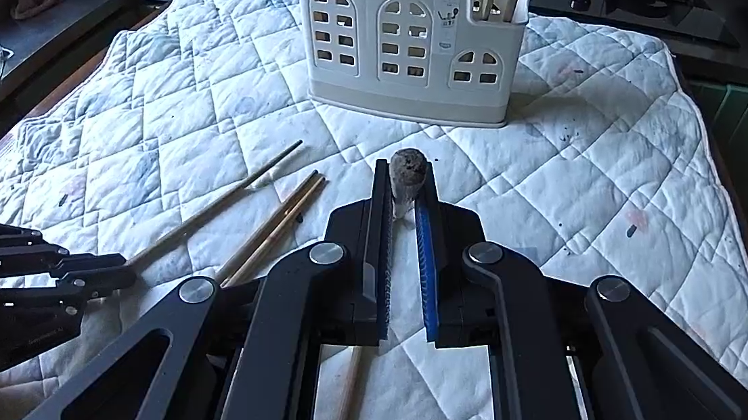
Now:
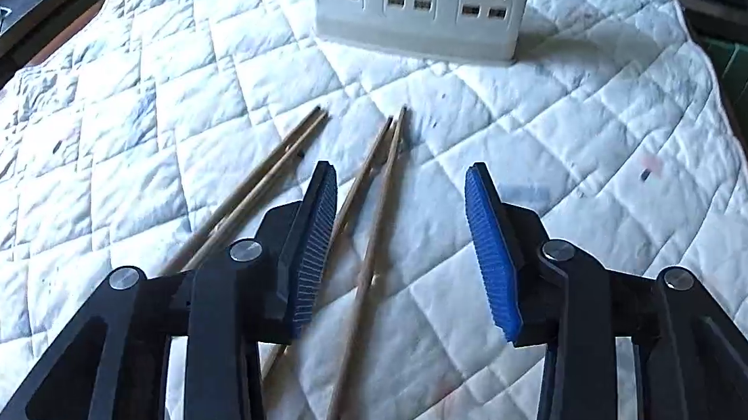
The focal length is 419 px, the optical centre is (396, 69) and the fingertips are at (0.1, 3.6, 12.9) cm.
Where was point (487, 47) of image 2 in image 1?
[479, 110]
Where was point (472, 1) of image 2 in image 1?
[464, 67]
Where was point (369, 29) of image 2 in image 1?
[364, 93]
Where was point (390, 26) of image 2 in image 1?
[384, 91]
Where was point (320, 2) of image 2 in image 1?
[316, 67]
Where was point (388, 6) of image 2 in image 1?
[382, 72]
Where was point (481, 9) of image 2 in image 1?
[472, 75]
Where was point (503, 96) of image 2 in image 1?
[494, 158]
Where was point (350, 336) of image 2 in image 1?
[348, 389]
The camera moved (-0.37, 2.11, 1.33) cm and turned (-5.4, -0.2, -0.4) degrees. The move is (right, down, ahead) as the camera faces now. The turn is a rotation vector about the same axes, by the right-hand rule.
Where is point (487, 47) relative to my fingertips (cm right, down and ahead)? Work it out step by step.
Match in image 1: (479, 110)
Lens distortion: too large to triangulate
Depth ≈ 35.5 cm
Right of the camera = (x − centre x) × depth ÷ focal length = (487 − 396) × 35.5 ÷ 419 = 7.7 cm
Down from the camera = (y − centre y) × depth ÷ focal length = (47 − 69) × 35.5 ÷ 419 = -1.9 cm
From the fingertips = (right, down, depth) − fingertips = (7.7, -1.9, 35.5) − (0.1, 3.6, 12.9) = (7.6, -5.5, 22.6) cm
Between the fingers? no
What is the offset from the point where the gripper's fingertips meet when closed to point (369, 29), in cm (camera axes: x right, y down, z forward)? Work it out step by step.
Match in image 1: (364, 93)
Lens distortion: small
With the camera's turn undone = (364, 93) rotated by (5.4, 0.2, 0.4) degrees = (365, 53)
Parallax in y = 53 − 29 = 24 px
Pixels from centre = 53 − 69 = -16 px
Depth = (focal length × move down − pixels from centre × move ahead) ÷ parallax = (419 × 2.11 − (-16) × 1.33) ÷ 24 = (884.09 − (-21.28)) ÷ 24 = 905.37 ÷ 24 = 37.7 cm
Right of the camera = (x − centre x) × depth ÷ focal length = (369 − 396) × 37.7 ÷ 419 = -2.4 cm
Down from the camera = (y − centre y) × depth ÷ focal length = (29 − 69) × 37.7 ÷ 419 = -3.6 cm
From the fingertips = (right, down, depth) − fingertips = (-2.4, -3.6, 37.7) − (0.1, 3.6, 12.9) = (-2.5, -7.2, 24.8) cm
Between the fingers? no
